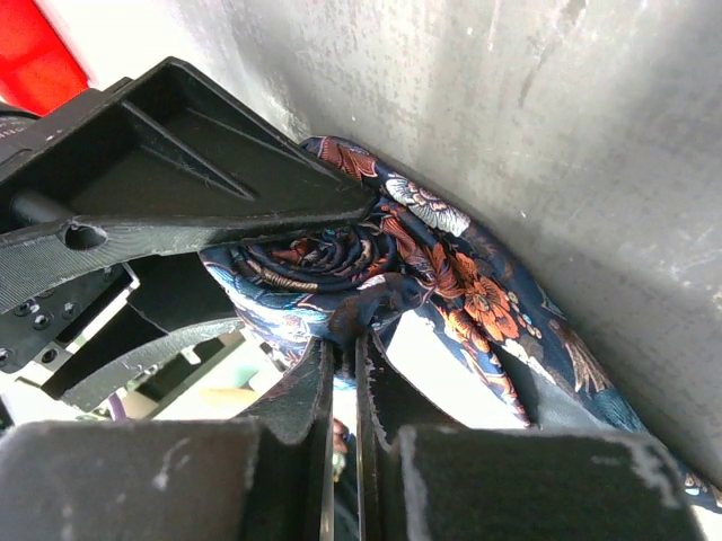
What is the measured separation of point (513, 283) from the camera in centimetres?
11.2

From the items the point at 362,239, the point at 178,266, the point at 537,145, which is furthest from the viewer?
the point at 178,266

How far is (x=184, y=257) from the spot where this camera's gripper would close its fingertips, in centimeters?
7.8

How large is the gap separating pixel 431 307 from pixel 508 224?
2.03 inches

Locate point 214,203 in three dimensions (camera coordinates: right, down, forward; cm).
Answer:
(-4.2, -2.0, 12.6)

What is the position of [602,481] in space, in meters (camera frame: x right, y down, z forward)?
(0.017, 0.015, 0.031)

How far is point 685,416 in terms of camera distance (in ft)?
0.35

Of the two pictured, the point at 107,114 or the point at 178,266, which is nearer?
the point at 107,114

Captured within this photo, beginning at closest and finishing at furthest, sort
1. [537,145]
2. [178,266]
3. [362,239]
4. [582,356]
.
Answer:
[537,145] → [582,356] → [362,239] → [178,266]

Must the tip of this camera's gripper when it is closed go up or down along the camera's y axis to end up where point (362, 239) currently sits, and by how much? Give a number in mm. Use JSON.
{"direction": "up", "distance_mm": 31}

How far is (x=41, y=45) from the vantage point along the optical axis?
0.42 m

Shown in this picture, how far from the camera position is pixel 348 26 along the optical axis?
0.10 m

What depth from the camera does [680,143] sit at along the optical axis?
66 millimetres

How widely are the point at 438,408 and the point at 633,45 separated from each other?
0.214ft

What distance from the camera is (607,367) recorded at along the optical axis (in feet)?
0.38

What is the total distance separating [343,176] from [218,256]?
0.144 feet

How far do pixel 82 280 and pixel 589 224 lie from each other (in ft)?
0.54

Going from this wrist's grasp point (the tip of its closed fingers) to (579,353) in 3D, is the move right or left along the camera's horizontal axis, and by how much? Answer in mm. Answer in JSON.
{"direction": "right", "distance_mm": 58}

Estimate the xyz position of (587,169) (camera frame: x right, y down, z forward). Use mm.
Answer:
(42, -19, 81)

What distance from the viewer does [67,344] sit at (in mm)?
163

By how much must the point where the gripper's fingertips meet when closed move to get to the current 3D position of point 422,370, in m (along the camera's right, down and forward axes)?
(0.038, 0.033, 0.097)

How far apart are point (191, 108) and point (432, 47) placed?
9.1cm

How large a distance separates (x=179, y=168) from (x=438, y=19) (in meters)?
0.09

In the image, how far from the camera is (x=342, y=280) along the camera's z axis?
0.12 metres

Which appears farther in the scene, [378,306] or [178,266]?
[178,266]

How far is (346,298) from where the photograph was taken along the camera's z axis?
121mm
